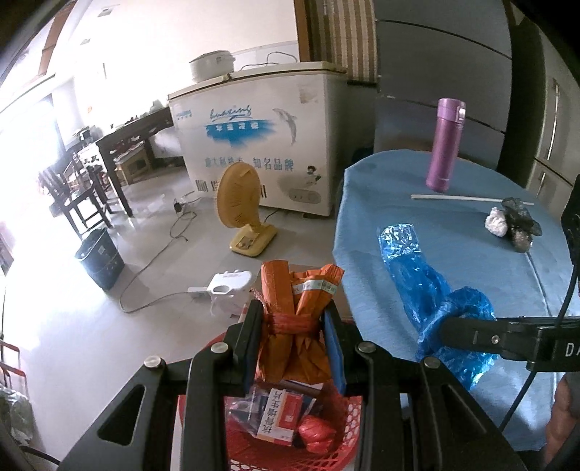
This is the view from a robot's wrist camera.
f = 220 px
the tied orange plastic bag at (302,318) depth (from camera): 0.101 m
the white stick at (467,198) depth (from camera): 0.398 m
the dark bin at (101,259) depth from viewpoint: 0.962 m
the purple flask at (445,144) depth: 0.347 m
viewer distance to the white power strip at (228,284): 0.771 m
